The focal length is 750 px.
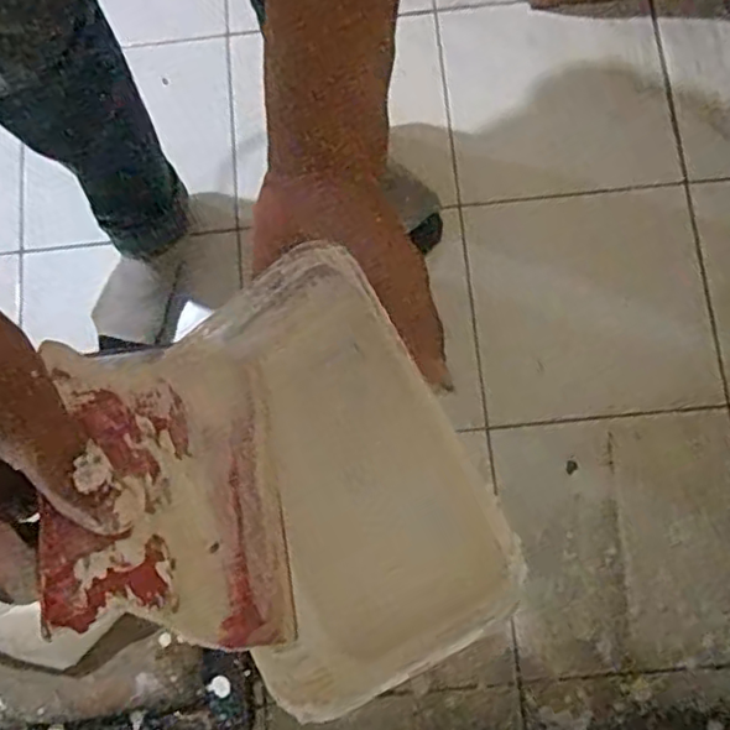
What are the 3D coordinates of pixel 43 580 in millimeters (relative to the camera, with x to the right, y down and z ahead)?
(-105, 71, 245)

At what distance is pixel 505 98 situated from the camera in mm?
1022

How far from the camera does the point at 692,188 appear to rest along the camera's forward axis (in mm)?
973

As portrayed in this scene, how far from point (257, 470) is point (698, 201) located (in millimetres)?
842

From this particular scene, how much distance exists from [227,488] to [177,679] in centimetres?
27.8

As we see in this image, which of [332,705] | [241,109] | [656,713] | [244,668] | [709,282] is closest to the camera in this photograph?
[332,705]

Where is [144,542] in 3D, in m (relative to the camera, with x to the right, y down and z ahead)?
(-0.081, 0.065, 0.276)

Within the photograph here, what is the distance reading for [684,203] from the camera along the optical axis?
0.974 meters

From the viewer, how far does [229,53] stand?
1.059 metres

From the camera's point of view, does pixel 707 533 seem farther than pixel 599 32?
No

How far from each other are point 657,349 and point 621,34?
1.424 ft

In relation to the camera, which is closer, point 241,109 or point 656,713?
point 656,713

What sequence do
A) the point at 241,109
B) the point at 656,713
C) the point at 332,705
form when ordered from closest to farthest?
the point at 332,705 → the point at 656,713 → the point at 241,109

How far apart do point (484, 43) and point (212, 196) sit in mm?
426

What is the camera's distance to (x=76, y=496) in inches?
9.81

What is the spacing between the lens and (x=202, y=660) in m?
0.525

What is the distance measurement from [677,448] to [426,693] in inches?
16.66

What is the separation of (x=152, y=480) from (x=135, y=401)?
3.3 centimetres

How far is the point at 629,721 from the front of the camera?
2.749 ft

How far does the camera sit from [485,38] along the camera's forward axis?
1.024 meters

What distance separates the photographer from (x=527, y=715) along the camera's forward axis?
33.20 inches

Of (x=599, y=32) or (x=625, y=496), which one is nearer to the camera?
(x=625, y=496)

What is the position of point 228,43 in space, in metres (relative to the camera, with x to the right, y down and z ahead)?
(-0.193, -0.454, 1.058)
